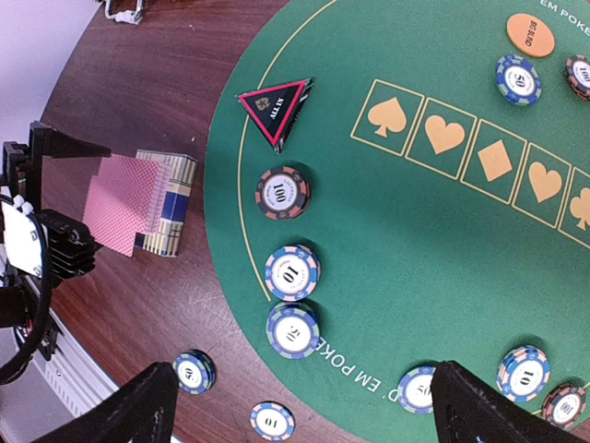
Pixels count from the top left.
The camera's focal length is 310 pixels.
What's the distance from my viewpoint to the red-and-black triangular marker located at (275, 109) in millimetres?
approximately 243 millimetres

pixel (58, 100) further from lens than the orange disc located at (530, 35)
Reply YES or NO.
YES

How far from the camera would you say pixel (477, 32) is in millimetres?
approximately 211 millimetres

